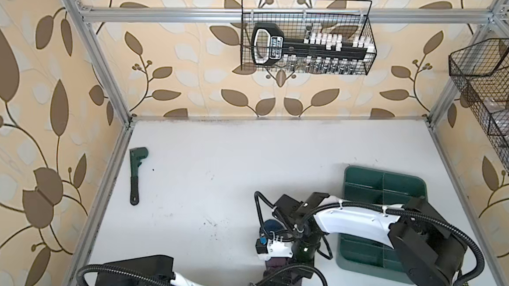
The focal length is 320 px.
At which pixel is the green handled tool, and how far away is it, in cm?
(134, 176), 105.3 cm
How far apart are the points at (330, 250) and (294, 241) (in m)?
0.098
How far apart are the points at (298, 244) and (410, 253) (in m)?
0.325
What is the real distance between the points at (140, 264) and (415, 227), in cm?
43.9
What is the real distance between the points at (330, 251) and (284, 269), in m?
0.112
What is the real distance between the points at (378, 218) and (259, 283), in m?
0.274
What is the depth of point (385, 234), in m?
0.513
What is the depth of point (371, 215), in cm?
56.1
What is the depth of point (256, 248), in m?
0.791
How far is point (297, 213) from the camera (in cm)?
69.4
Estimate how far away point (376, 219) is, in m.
0.548
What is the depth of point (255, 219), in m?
0.805
